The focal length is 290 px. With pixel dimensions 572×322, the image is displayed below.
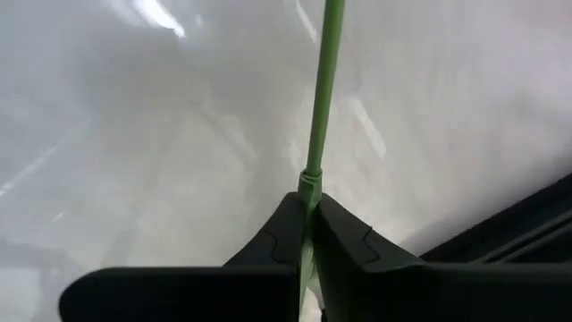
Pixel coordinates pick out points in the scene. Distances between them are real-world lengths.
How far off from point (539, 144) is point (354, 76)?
0.120 meters

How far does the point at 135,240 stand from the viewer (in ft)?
0.517

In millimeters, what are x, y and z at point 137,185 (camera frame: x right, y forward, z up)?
(-72, 141, -13)

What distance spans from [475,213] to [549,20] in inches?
4.32

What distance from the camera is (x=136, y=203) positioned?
0.146 m

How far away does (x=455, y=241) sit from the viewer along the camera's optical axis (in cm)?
19.0

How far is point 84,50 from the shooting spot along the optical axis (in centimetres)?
11.0

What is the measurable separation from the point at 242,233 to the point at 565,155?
19.2 centimetres

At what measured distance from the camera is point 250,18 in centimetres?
11.2

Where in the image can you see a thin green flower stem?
[323,106]

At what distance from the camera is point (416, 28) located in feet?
0.400

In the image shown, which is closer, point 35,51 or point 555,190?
point 35,51

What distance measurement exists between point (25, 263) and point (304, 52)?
183 mm

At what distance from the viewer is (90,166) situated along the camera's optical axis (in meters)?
0.134

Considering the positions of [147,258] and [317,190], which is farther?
[147,258]

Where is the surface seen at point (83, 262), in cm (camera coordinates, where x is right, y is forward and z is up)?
(-11.2, 16.1, -5.8)

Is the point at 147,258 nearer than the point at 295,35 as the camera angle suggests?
No

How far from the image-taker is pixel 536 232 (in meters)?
0.180
